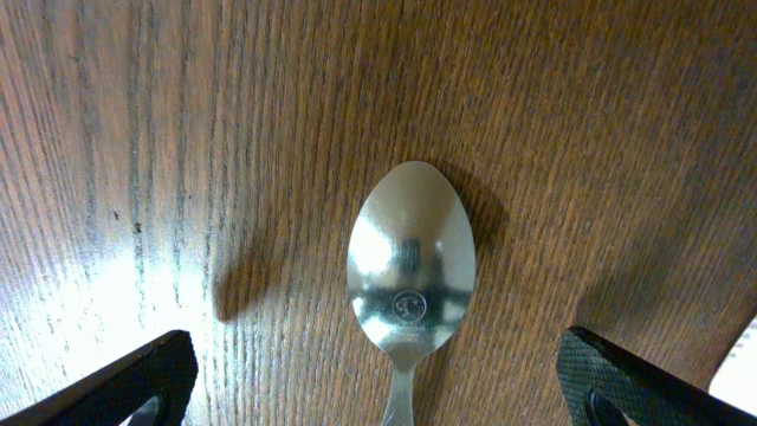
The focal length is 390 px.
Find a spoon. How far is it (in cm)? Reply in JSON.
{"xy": [411, 252], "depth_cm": 8.2}
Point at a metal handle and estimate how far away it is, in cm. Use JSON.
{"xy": [403, 383], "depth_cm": 9.0}
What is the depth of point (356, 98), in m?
0.081
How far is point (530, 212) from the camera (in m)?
0.089
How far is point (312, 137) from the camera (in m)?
0.084
